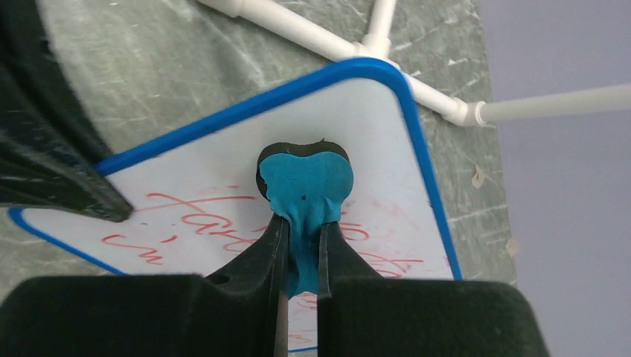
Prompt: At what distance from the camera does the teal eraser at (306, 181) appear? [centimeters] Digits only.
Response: 12.4

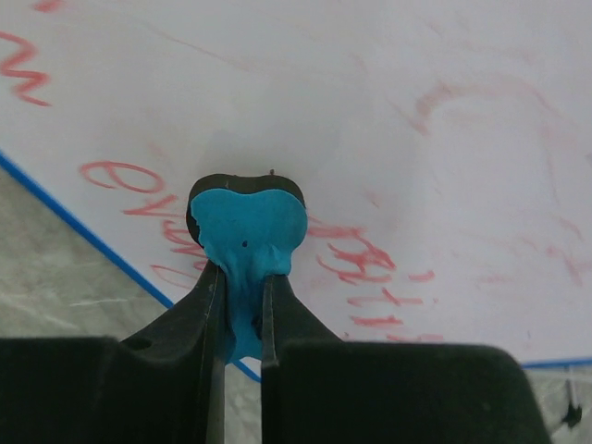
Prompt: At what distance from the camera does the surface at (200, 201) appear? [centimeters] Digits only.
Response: 11.8

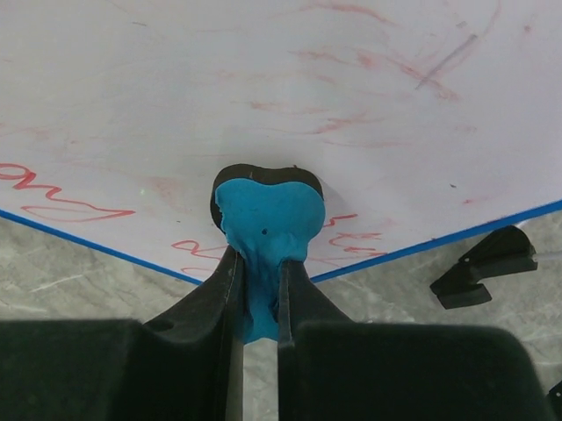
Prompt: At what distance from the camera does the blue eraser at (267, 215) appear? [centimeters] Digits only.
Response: 12.3

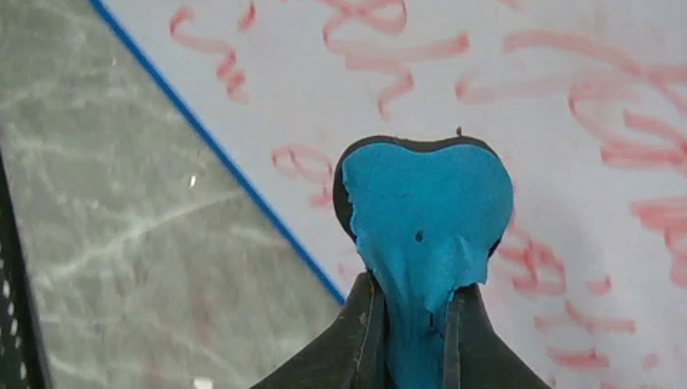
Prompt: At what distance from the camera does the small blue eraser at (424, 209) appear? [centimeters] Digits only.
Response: 12.5

